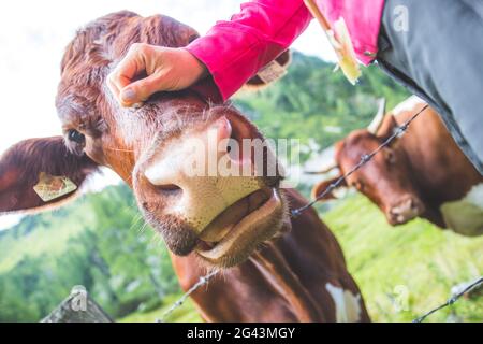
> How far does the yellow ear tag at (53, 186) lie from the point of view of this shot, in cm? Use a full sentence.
Seen from the camera, the yellow ear tag at (53, 186) lies at a depth of 113.4 centimetres.
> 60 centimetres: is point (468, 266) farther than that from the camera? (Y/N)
Y
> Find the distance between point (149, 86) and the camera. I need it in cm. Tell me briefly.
Measured from the camera, point (149, 86) is 84.3 centimetres away.
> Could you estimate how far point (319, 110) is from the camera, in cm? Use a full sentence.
In this image, the depth of point (319, 110) is roughly 147.5 centimetres.
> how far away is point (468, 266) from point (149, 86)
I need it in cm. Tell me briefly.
The distance separating point (149, 86) and point (468, 266) is roughly 68.9 centimetres.
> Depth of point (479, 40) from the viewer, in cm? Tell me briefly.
Point (479, 40) appears at a camera distance of 67.4 centimetres.
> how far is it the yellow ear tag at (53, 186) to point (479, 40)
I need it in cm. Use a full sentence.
From the yellow ear tag at (53, 186) to point (479, 40) it is 66.3 centimetres.
